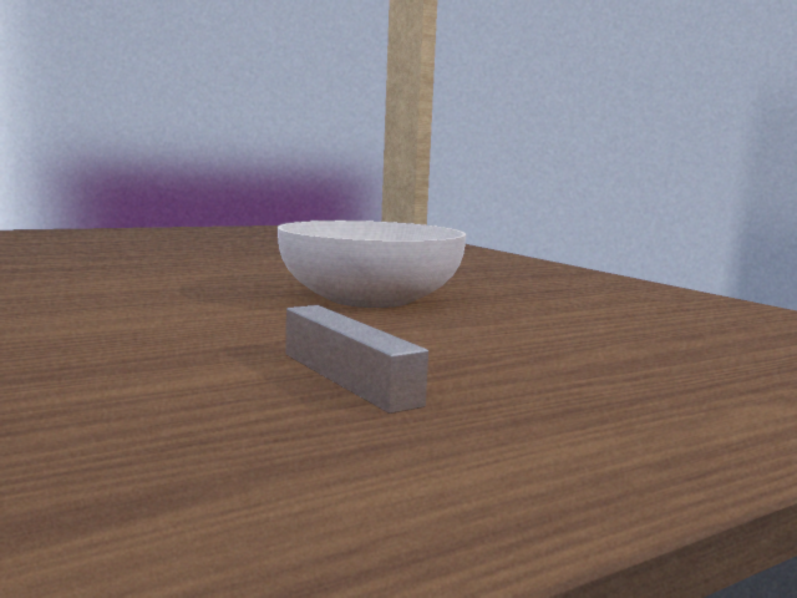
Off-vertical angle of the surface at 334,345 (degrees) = 0°
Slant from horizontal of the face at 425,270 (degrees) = 69°
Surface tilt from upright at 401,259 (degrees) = 8°
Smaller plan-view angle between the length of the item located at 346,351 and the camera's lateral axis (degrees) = 56°
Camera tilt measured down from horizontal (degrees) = 11°
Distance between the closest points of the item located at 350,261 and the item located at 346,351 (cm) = 11 centimetres
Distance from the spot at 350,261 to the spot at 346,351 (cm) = 19 centimetres
